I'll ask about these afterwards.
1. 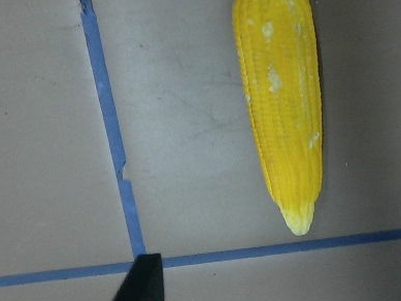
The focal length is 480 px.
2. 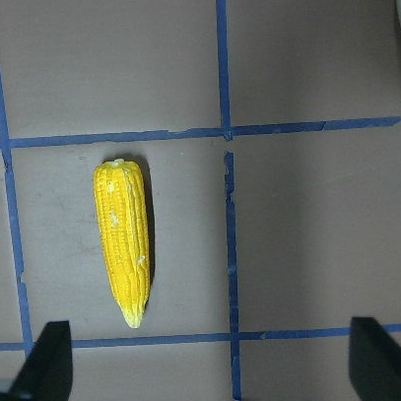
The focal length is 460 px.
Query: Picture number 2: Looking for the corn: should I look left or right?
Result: Left
